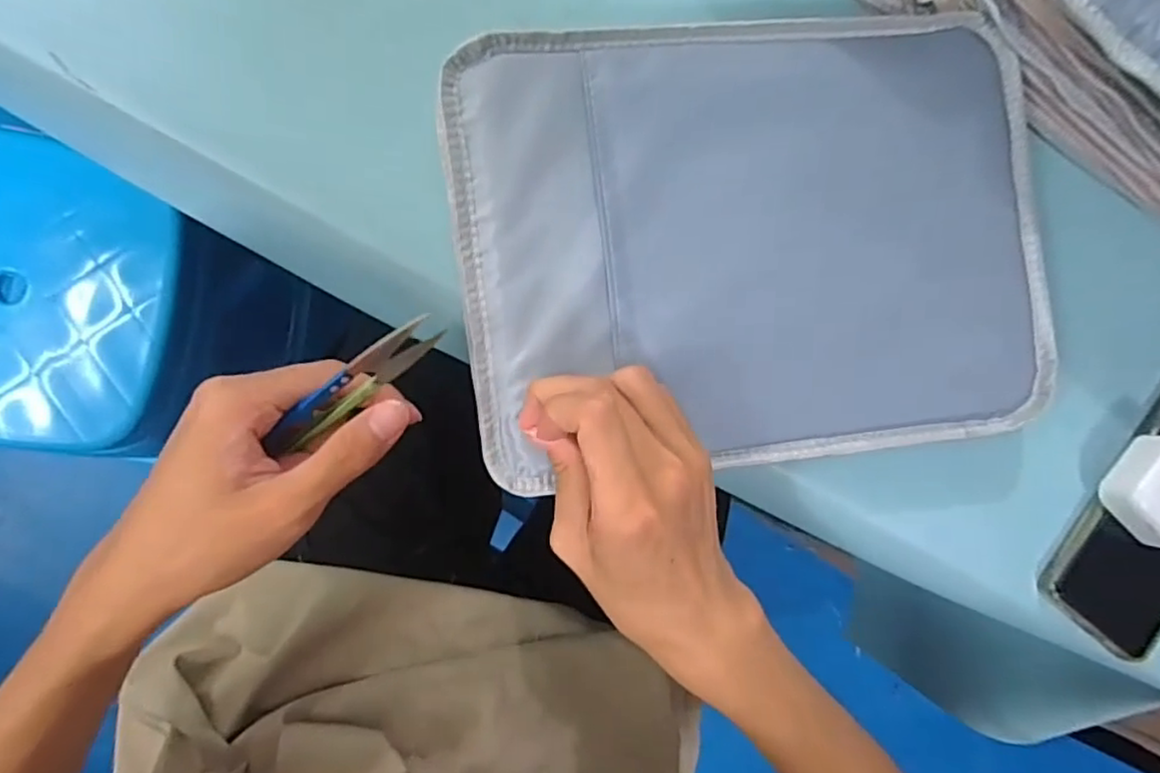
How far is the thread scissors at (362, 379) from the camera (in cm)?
30.3
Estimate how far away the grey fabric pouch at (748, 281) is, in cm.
35.1
